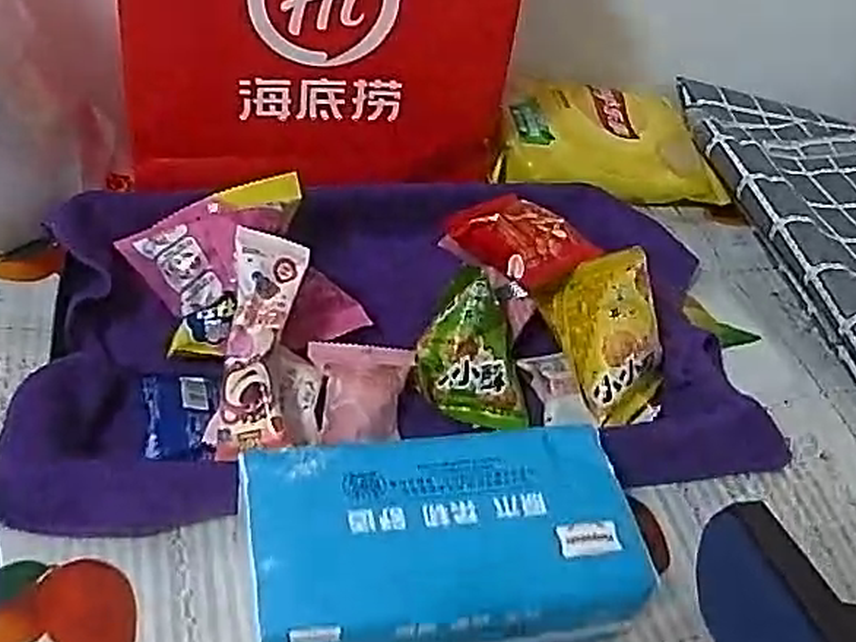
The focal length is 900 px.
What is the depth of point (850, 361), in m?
0.489
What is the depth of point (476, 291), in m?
0.436
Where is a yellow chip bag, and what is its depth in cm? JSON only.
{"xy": [605, 135], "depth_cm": 60.4}
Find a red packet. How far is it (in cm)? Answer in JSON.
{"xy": [522, 242], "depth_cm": 43.5}
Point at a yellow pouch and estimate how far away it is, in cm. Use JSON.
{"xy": [608, 334], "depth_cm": 41.6}
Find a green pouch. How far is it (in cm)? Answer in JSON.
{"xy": [471, 361], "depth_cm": 43.5}
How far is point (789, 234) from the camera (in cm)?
52.4
